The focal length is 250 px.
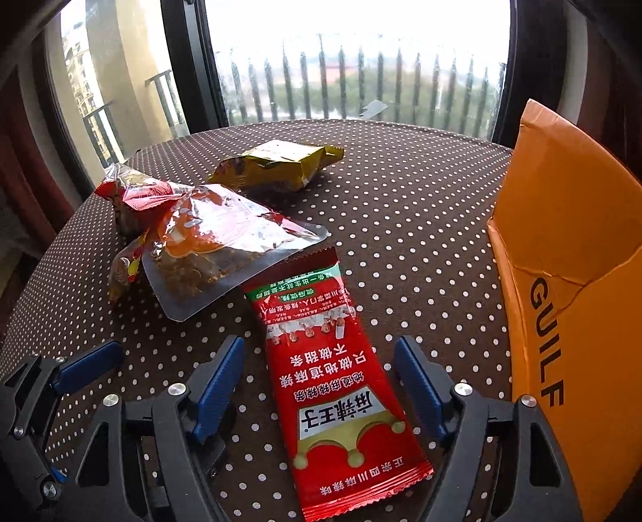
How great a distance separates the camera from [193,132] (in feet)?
1.591

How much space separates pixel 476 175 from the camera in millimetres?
227

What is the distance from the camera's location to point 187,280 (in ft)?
0.389

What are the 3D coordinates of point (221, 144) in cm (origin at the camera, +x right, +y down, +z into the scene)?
(-14.6, -19.4, 30.9)

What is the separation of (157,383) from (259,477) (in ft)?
0.259

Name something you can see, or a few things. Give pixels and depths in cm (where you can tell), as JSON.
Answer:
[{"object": "long red snack packet", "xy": [333, 382], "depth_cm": 10.2}, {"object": "open orange cardboard box", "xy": [570, 225]}, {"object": "brown dotted tablecloth", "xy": [421, 241], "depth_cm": 16.6}]

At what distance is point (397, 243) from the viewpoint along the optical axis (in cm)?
16.6

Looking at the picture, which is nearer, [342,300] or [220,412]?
[220,412]

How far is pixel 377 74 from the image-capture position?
412 mm

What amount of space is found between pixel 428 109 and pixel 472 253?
507mm

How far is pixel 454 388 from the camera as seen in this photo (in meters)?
0.072

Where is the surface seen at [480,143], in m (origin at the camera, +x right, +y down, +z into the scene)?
(0.254, -0.211, 0.292)

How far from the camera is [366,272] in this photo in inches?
5.99

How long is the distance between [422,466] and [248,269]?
129 millimetres

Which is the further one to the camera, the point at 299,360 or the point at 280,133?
the point at 280,133

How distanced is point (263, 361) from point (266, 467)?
5.5 centimetres

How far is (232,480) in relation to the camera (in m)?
0.082

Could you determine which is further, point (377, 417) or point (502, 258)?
point (502, 258)
